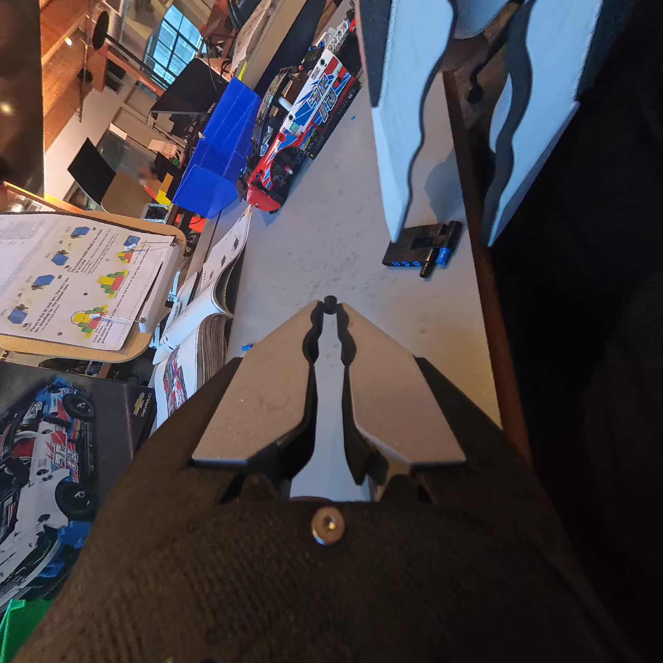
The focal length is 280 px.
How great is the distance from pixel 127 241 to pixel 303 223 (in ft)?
1.649

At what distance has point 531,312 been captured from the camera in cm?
23.3

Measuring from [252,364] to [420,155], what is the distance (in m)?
0.201

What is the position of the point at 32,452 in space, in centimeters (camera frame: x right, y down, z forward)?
(-48.2, 19.4, 44.8)

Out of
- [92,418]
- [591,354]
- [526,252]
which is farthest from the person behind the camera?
[92,418]

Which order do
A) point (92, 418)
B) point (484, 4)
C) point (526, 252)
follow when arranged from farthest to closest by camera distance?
point (92, 418), point (526, 252), point (484, 4)

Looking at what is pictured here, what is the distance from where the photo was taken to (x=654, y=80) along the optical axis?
0.594ft

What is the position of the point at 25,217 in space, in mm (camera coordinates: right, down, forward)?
(-657, -245, 598)

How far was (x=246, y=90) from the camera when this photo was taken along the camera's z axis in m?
0.585

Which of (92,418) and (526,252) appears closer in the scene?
(526,252)

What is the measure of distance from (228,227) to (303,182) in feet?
1.025

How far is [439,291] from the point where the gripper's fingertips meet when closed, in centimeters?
6.0

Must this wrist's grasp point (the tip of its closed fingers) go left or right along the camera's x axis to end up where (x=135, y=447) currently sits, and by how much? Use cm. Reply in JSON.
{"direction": "left", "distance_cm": 37.7}

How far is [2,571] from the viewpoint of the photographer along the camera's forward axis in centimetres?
40.6

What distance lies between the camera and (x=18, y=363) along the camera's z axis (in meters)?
0.452

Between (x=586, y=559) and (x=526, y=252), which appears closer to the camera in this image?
(x=586, y=559)

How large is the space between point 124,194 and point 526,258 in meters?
2.378

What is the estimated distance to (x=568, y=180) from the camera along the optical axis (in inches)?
8.01

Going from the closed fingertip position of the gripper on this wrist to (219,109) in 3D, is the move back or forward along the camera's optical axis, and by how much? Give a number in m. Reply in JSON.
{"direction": "forward", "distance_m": 0.509}

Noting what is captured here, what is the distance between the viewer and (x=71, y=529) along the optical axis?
0.460 metres

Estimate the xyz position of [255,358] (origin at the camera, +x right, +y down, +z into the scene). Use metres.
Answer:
(-0.026, 0.009, 0.095)

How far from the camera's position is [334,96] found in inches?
13.08

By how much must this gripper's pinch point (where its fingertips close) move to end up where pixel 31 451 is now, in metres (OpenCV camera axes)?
(-0.482, 0.207, 0.295)

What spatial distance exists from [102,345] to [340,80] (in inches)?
21.71

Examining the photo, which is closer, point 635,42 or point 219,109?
point 635,42

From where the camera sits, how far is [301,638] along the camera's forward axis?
0.038 meters

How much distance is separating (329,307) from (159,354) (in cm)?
68.0
